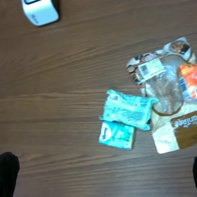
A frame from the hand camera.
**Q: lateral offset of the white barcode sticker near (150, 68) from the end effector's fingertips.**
0.091 m to the right.

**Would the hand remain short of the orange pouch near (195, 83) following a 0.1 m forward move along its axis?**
Yes.

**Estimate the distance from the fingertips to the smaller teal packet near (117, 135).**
0.302 m.

